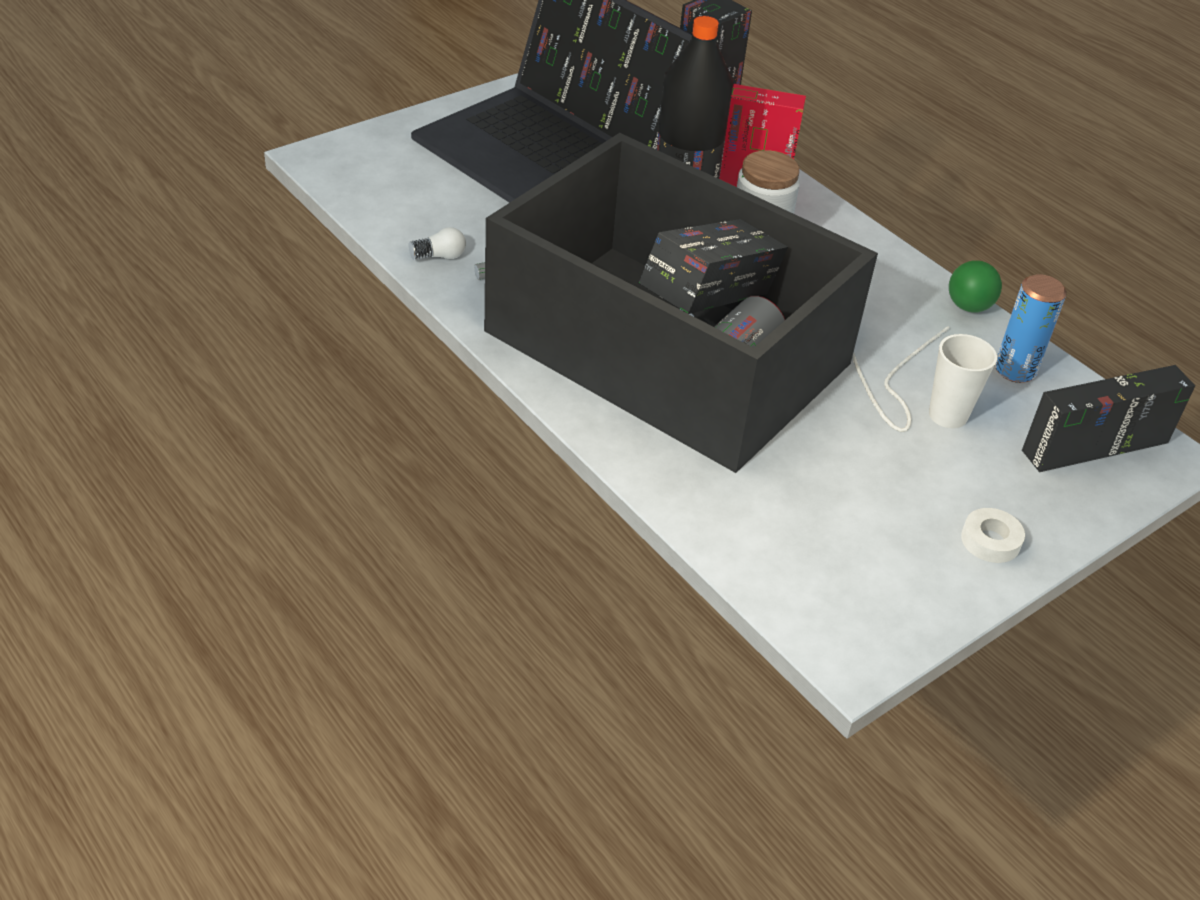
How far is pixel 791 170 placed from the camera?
6.013ft

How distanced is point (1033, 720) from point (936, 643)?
3.252ft

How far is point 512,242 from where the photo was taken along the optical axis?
1.65 meters

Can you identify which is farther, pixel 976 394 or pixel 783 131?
pixel 783 131

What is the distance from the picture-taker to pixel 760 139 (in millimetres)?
1956

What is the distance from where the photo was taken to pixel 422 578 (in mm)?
2474

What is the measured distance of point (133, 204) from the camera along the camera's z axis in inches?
126.73

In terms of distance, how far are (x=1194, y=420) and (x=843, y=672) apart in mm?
1816

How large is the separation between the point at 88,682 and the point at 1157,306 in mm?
2382

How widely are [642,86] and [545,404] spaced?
596mm

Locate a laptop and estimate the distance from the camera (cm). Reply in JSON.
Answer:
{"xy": [563, 95], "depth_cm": 212.7}

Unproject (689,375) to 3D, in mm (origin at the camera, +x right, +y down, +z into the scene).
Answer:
(100, -83, 1579)

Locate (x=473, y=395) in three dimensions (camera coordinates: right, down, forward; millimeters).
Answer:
(-252, -109, 2828)

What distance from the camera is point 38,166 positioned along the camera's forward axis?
3.30m

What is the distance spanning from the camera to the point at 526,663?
2.35m

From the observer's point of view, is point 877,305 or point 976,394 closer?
point 976,394

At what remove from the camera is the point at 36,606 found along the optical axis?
7.783 ft

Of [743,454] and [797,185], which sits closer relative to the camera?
[743,454]
